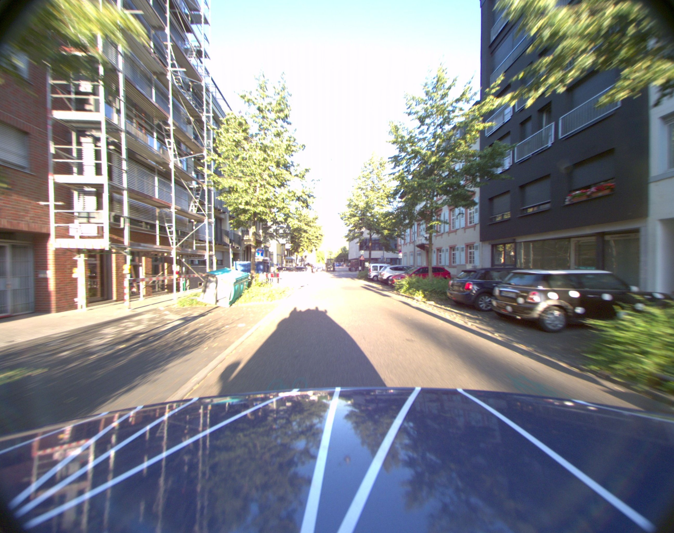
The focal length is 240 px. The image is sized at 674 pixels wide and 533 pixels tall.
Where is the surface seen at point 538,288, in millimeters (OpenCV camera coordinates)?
(4708, 445, 5563)

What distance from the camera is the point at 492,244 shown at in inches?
610

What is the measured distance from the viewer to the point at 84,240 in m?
8.89

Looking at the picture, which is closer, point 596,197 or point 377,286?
point 596,197

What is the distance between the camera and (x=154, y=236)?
11.6 m

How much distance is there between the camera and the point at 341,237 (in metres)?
26.3

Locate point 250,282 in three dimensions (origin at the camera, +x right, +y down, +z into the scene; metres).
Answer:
(-4.32, 0.67, 11.69)

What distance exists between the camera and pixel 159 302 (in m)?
10.9

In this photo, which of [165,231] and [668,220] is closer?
[668,220]

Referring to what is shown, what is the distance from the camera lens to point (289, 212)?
9853 millimetres

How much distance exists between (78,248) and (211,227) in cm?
1007

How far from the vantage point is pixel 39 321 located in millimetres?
7349

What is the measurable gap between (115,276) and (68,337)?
550cm

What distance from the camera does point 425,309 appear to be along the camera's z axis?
9.15 meters

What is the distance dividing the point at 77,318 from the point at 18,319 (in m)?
1.49

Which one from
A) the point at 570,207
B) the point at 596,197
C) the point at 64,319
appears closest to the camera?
the point at 64,319

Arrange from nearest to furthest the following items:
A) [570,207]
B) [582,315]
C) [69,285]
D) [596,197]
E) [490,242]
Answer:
[582,315], [69,285], [596,197], [570,207], [490,242]

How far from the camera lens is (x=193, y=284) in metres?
16.0

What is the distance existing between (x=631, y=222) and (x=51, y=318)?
20070 millimetres

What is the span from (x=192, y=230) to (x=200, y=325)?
430 inches

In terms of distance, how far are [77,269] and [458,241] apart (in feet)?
73.7

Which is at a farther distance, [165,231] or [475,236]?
[475,236]

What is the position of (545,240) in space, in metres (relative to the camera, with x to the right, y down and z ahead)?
(10.44, -1.44, 11.94)
